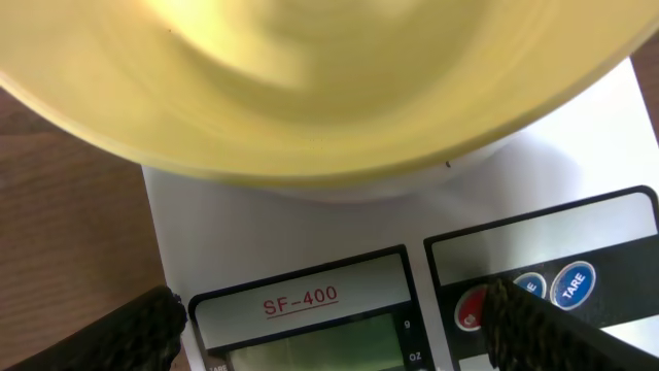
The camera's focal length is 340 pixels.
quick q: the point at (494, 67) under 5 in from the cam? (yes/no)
Yes
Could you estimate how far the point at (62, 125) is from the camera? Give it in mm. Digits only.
41
